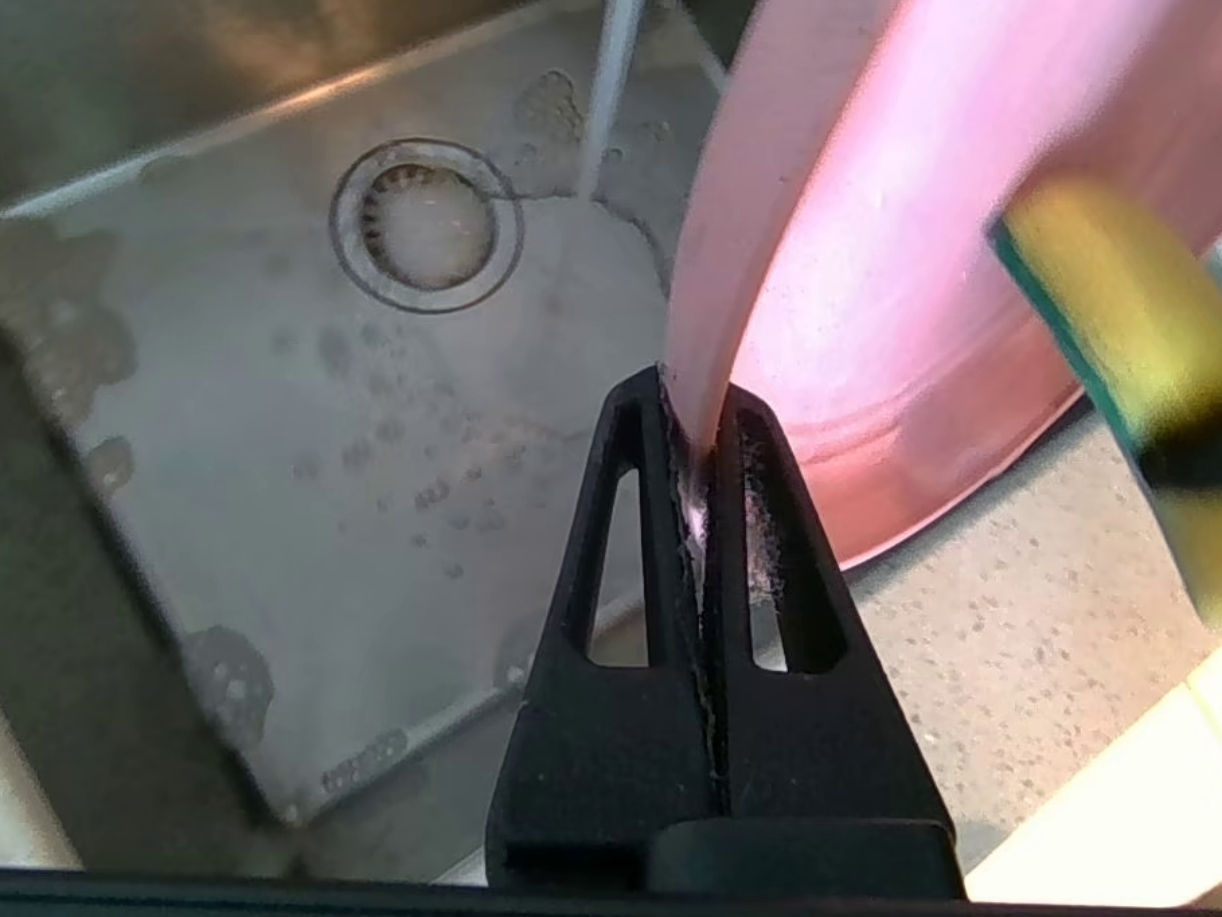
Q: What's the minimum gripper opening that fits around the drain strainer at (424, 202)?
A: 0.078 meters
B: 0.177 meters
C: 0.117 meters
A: C
